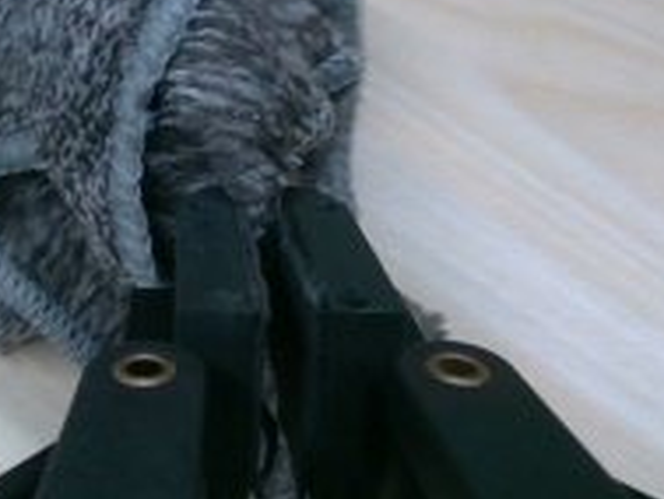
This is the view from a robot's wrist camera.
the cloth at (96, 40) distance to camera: 9.0 cm
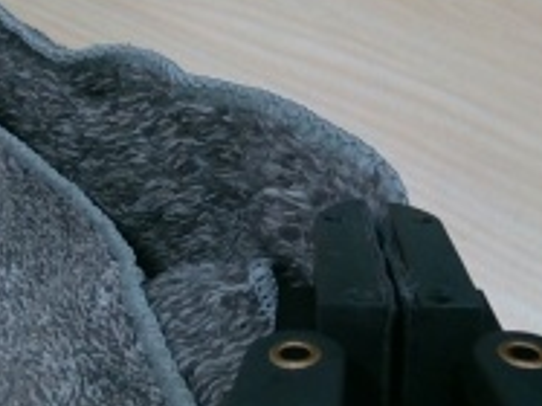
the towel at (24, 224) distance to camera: 18.8 cm
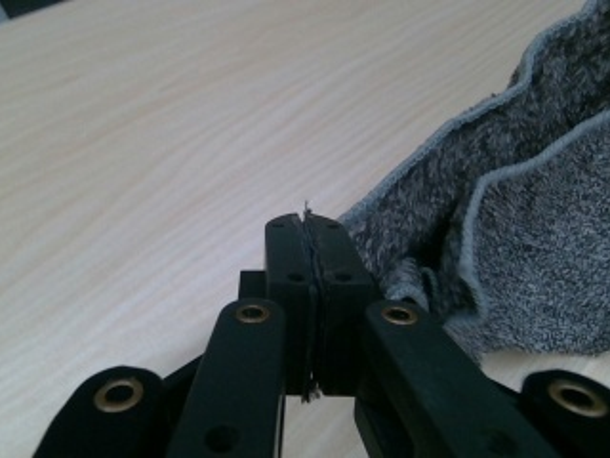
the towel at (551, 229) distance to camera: 17.7 cm
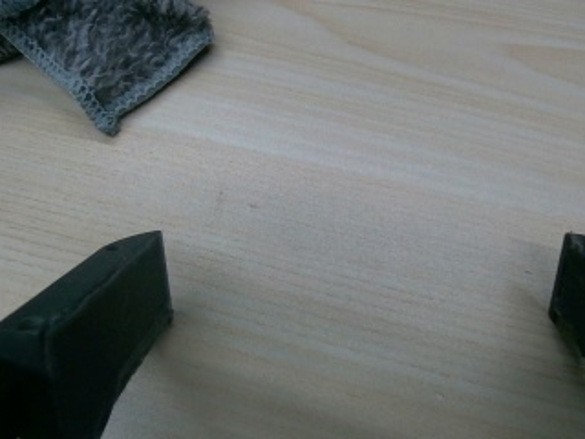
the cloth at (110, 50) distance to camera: 12.8 cm
